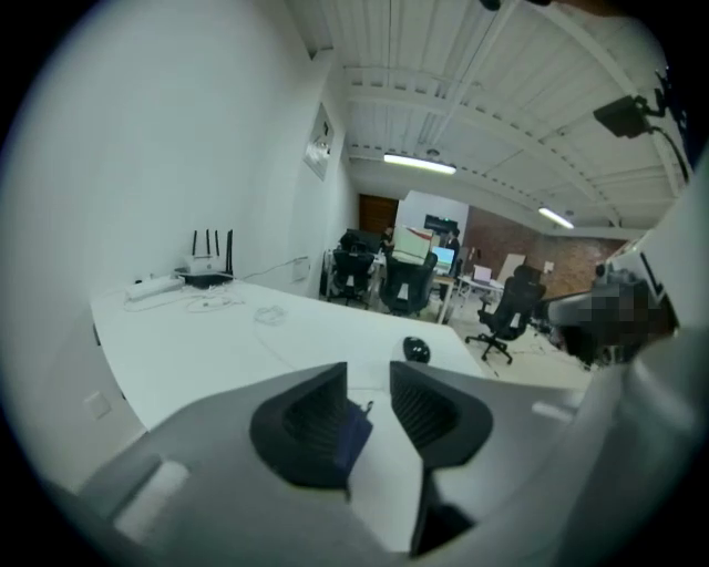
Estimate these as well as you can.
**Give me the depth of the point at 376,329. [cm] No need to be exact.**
51

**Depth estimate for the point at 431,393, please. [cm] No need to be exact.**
6

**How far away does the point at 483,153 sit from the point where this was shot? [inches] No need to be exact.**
77

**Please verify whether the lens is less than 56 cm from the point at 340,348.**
yes

